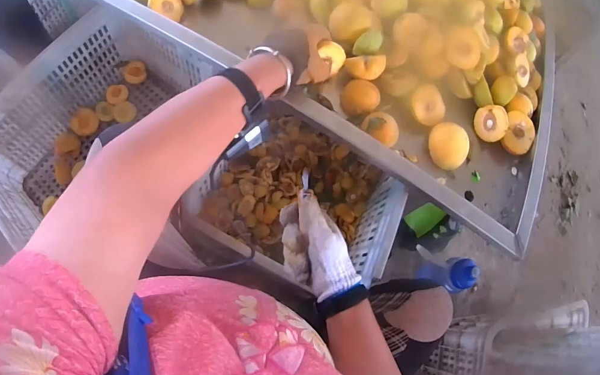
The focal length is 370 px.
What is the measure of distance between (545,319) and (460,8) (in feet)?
2.564

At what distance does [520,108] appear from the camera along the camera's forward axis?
1.808ft

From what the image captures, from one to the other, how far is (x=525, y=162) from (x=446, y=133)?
0.633 ft

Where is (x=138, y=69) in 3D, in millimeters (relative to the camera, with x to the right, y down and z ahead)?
(-429, -312, 880)

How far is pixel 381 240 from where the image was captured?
636mm

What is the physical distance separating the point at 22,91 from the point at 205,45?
479 millimetres

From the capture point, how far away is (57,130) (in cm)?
78.3

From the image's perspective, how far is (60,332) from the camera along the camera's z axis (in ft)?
0.490

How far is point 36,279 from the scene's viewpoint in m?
0.161

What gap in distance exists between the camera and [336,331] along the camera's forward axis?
17.54 inches

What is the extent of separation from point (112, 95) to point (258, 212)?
0.495 metres

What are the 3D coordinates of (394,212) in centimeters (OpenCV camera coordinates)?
(17.1, 4.7, 64.6)

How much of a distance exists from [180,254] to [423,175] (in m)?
0.336

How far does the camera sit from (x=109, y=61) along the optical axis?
794 mm

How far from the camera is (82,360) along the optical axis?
0.149m

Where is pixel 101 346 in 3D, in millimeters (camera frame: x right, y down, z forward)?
(-105, 94, 170)

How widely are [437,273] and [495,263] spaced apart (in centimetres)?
29.3

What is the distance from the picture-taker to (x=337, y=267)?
451 mm
